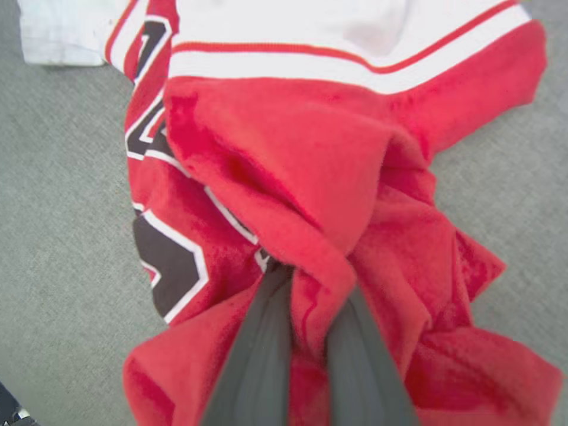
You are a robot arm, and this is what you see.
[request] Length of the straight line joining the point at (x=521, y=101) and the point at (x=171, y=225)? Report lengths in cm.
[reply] Approx. 15.2 cm
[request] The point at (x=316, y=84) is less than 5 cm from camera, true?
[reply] No
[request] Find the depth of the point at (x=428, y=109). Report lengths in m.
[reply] Approx. 0.120 m
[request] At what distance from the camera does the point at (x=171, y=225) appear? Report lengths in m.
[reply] Approx. 0.096 m
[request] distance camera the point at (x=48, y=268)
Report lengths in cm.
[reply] Approx. 16.5 cm
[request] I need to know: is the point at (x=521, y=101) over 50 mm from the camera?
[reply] Yes
